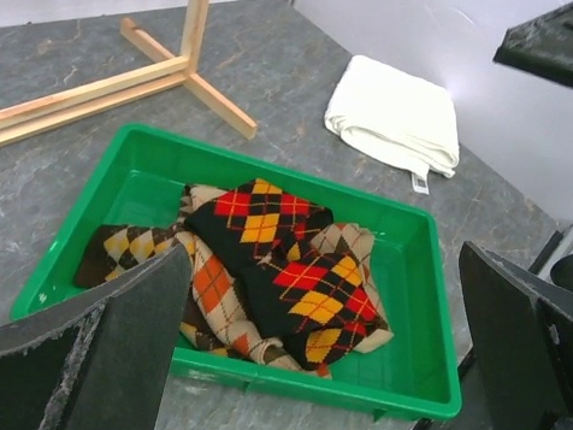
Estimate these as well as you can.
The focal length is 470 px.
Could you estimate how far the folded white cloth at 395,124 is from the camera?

Roughly 70.1cm.

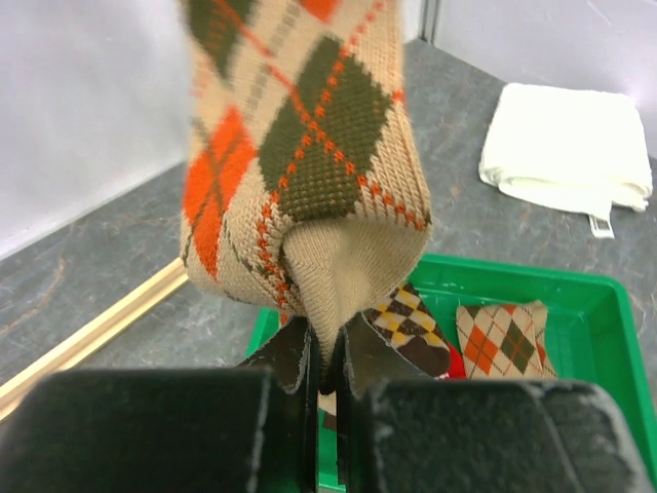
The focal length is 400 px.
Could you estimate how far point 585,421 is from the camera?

Roughly 3.1cm.

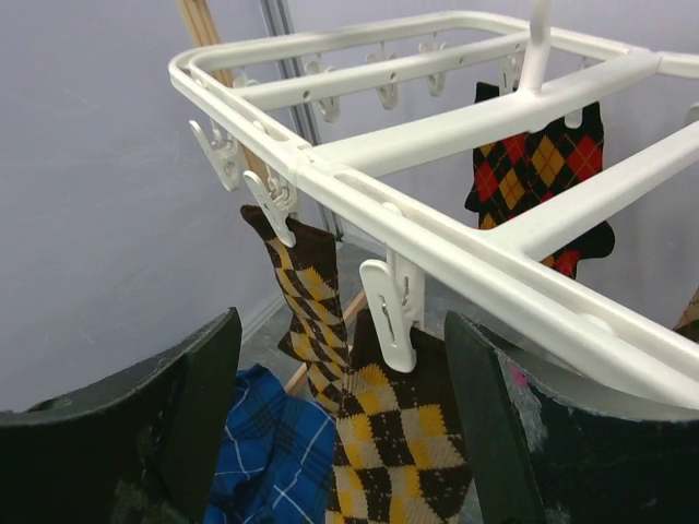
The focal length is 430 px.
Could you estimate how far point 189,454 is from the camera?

Roughly 10.0cm.

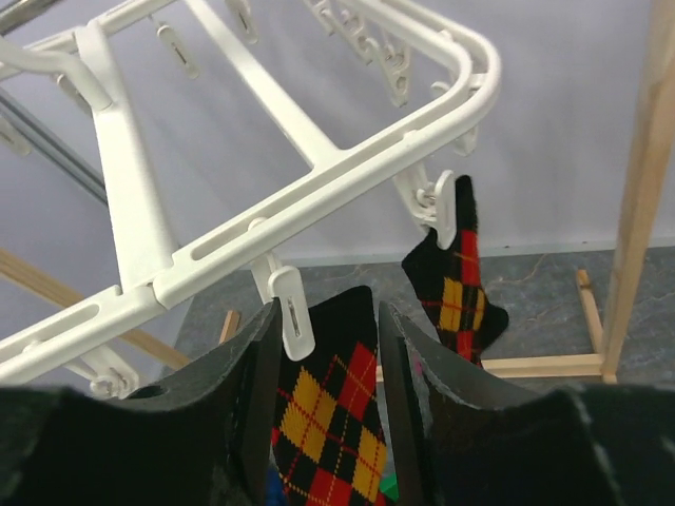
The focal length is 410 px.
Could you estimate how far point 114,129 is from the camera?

Roughly 23.4cm.

